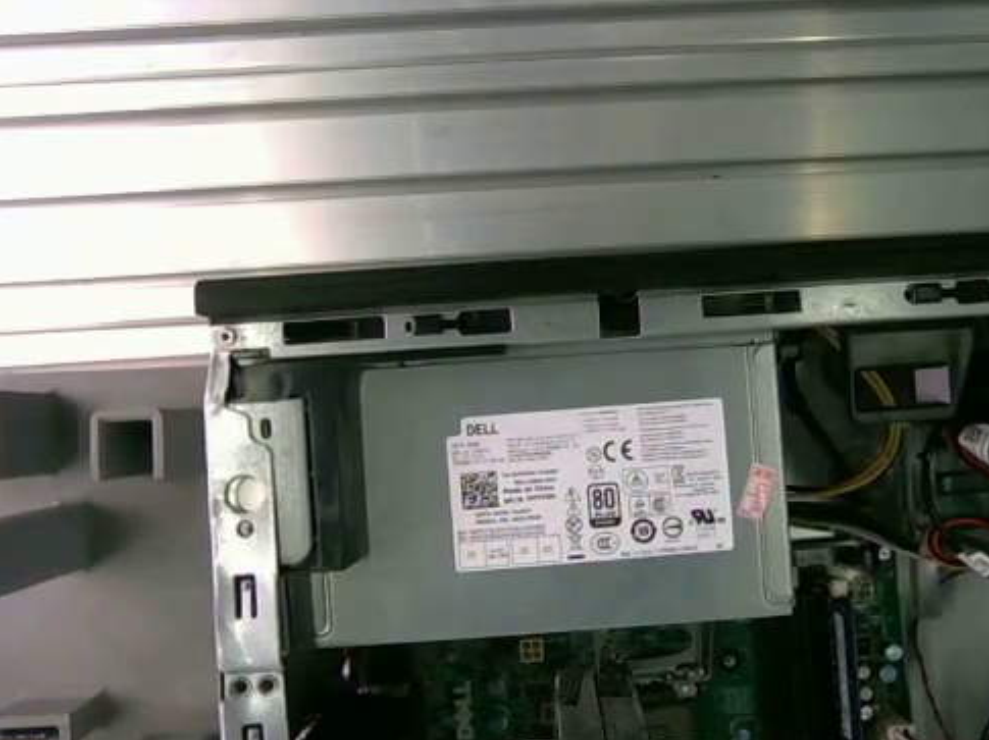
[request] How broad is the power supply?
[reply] I'd say 0.076 meters.
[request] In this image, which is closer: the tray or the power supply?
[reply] Should be the power supply.
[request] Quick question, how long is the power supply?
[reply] I make the power supply about 0.113 meters.
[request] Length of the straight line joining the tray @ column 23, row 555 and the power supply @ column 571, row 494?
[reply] Close to 0.243 meters.
